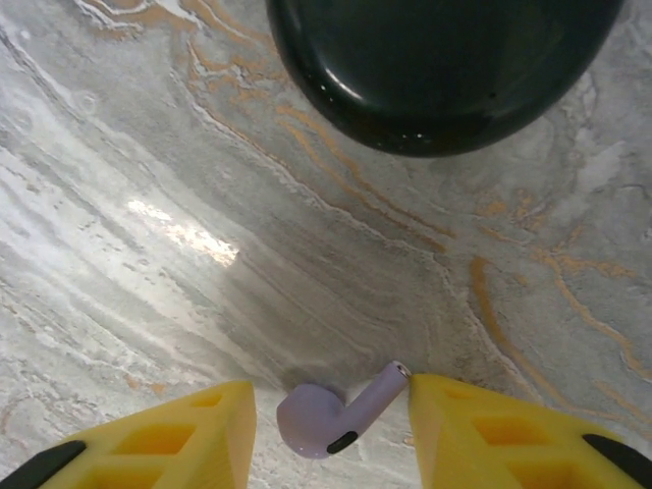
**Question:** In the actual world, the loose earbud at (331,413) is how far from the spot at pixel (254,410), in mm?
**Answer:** 18 millimetres

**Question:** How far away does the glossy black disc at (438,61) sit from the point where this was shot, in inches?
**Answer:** 2.1 inches

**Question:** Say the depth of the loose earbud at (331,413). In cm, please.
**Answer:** 9.1 centimetres

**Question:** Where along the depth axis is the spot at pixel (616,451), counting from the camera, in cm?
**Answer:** 5.8 centimetres

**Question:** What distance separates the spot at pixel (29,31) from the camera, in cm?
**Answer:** 7.9 centimetres

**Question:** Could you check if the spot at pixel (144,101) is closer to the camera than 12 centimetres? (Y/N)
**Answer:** Y

